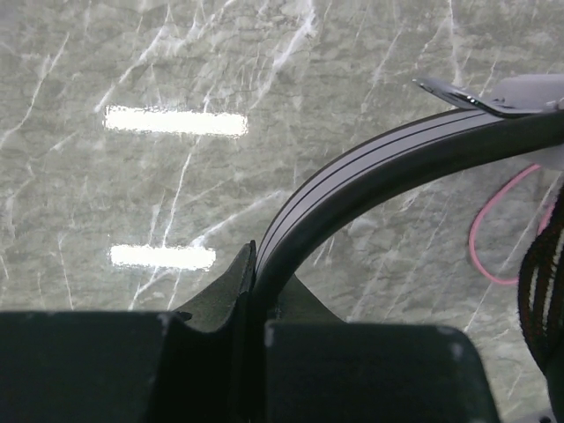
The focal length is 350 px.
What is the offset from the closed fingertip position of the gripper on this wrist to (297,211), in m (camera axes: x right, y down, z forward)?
(0.010, -0.018, -0.059)

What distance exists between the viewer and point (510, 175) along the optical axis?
0.970ft

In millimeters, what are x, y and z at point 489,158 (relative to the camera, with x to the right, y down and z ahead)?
(46, -12, 76)

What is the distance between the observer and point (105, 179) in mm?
274

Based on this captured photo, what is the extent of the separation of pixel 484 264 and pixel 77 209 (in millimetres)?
353

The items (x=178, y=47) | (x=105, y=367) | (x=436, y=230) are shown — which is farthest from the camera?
(x=436, y=230)

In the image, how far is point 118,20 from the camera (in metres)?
0.254

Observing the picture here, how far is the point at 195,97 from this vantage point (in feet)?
0.878

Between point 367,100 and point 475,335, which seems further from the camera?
point 475,335

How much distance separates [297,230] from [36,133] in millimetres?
272

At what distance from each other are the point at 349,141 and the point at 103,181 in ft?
0.658

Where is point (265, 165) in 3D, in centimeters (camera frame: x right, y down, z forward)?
(-1.2, -3.9, 28.1)

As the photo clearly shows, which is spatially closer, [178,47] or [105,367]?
[105,367]

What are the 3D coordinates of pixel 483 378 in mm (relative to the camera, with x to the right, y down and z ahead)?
(18, 15, 30)

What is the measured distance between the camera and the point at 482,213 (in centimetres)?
30.0

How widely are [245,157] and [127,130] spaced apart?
0.309 ft

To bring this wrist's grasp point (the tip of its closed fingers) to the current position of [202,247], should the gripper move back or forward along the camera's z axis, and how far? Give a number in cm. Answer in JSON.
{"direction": "forward", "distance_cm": 14.0}

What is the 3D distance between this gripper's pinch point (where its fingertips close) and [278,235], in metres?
0.058

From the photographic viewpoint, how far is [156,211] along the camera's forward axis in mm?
281

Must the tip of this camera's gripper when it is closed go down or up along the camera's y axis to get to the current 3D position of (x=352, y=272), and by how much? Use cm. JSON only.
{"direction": "down", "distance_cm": 3.4}

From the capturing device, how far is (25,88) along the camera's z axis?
0.848 feet

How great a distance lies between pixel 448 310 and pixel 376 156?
0.285 m

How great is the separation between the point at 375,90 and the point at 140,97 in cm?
18.5

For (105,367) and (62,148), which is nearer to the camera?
(105,367)

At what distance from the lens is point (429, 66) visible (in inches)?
10.83

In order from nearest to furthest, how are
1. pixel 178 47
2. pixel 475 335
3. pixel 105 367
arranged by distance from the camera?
pixel 105 367, pixel 178 47, pixel 475 335

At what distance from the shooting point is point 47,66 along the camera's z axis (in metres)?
0.257
